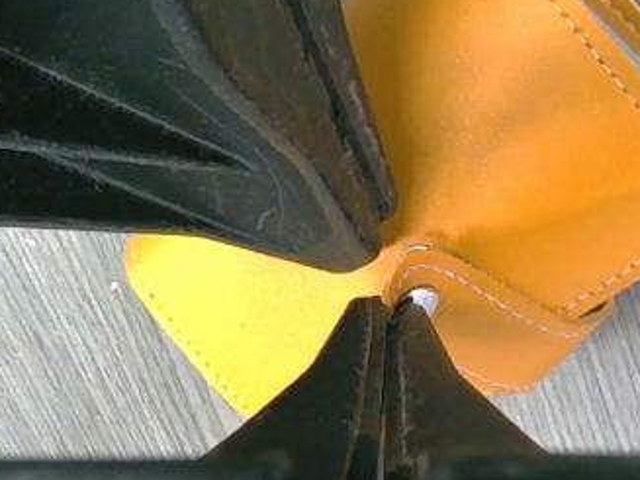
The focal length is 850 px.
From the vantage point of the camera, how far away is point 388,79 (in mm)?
139

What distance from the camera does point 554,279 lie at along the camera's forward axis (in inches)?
5.54

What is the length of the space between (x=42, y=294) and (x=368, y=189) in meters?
0.118

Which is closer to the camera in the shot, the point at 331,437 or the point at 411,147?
the point at 331,437

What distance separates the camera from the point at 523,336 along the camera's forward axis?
147 mm

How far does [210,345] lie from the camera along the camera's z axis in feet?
0.546

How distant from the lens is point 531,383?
15.5cm

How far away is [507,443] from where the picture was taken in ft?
0.272

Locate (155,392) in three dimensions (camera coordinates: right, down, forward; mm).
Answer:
(-41, 39, 220)

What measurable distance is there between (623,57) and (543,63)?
0.48 inches

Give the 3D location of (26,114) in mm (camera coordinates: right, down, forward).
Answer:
(-35, -15, 104)

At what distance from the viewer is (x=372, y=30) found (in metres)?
0.140

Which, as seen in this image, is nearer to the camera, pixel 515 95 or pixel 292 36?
pixel 292 36

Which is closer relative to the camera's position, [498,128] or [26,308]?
[498,128]

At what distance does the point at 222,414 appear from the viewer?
21.6 centimetres

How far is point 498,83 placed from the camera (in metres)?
0.131

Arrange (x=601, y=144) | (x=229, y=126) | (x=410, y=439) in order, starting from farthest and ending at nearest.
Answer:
1. (x=601, y=144)
2. (x=229, y=126)
3. (x=410, y=439)

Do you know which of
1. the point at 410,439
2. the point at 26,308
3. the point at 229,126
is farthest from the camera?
the point at 26,308

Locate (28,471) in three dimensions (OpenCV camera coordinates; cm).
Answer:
(-1.2, 0.9, 3.5)

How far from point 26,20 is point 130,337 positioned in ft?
0.428

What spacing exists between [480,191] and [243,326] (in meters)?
0.053

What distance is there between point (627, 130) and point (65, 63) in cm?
8.1

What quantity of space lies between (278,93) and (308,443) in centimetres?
3.9
